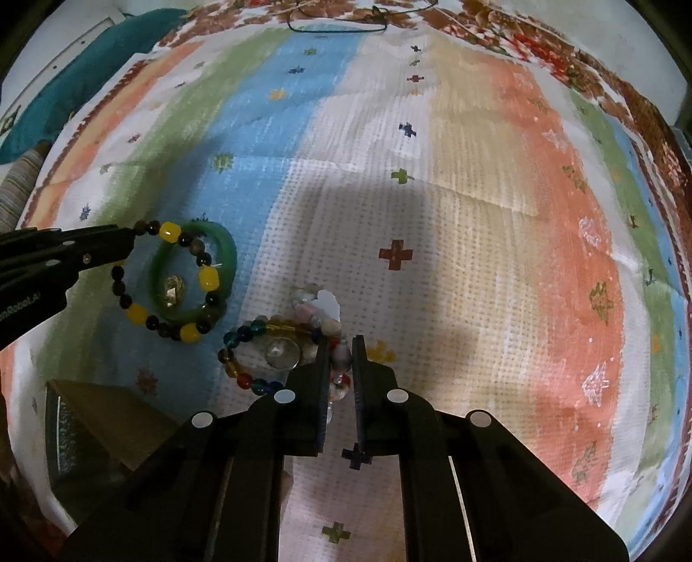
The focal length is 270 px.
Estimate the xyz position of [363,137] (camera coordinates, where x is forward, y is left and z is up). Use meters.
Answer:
(0.186, -0.014, 0.113)

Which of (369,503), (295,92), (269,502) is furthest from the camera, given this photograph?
(295,92)

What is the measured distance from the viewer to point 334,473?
0.116 meters

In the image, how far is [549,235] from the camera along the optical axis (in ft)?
0.525

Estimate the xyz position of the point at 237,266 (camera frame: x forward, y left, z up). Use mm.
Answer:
(157, 67, 10)

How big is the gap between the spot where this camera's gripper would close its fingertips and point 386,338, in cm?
2.4

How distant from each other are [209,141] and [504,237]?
0.851 feet

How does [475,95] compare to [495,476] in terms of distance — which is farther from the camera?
[475,95]

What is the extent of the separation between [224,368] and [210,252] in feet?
0.250

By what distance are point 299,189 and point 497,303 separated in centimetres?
14.8

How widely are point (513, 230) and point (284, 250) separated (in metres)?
0.157

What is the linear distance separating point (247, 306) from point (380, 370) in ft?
0.294

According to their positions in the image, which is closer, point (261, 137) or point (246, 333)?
point (246, 333)

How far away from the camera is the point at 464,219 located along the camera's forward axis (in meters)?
0.162

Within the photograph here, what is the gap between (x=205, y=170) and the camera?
0.186 metres

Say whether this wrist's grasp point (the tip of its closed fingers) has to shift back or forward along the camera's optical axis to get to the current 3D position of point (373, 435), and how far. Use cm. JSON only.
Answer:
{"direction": "back", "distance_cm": 6.1}

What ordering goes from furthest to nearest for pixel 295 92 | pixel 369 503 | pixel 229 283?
pixel 295 92 → pixel 229 283 → pixel 369 503

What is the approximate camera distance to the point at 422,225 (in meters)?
0.159

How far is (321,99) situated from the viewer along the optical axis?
0.673ft

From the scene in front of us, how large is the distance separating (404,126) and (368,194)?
8.1 centimetres

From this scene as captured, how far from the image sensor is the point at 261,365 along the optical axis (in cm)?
13.6

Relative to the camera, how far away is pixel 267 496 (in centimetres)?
4.2

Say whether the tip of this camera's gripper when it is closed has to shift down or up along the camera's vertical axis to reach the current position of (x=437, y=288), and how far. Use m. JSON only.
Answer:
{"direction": "up", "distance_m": 0.033}

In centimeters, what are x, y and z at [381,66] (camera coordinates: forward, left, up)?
(23.8, -4.4, 25.8)

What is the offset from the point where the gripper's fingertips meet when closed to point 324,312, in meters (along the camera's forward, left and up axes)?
(0.010, 0.012, 0.021)

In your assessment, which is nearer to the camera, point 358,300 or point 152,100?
point 358,300

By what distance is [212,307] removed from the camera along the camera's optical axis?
0.455ft
